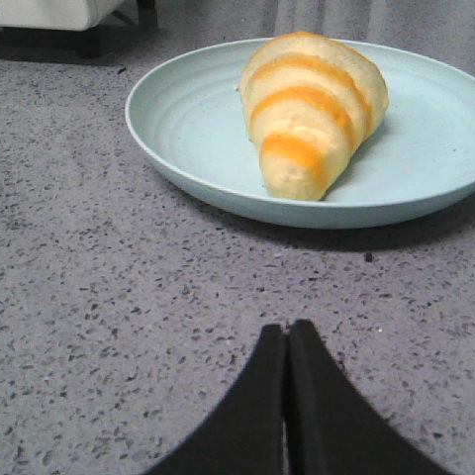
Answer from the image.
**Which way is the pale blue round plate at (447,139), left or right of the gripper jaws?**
Right

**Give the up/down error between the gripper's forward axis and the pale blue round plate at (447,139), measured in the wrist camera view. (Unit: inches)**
Up by 0.8 inches

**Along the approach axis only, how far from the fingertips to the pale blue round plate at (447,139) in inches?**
About 7.1 inches

